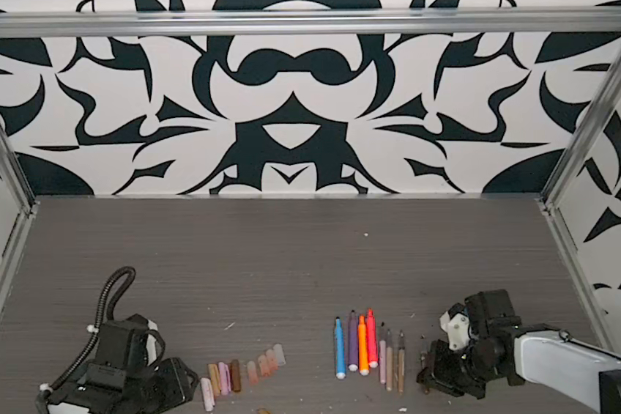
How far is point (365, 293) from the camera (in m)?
1.085
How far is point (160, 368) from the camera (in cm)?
79.4
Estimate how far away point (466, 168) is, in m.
1.217
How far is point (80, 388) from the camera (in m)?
0.644
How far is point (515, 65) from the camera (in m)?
1.037
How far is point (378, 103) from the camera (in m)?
1.105
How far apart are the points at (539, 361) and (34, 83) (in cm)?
97.1
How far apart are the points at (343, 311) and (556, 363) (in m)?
0.457
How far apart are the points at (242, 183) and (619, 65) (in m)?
0.755
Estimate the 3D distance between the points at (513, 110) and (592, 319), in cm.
43.9
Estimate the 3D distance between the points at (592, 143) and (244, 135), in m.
0.710
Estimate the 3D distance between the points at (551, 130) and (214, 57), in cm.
70.3
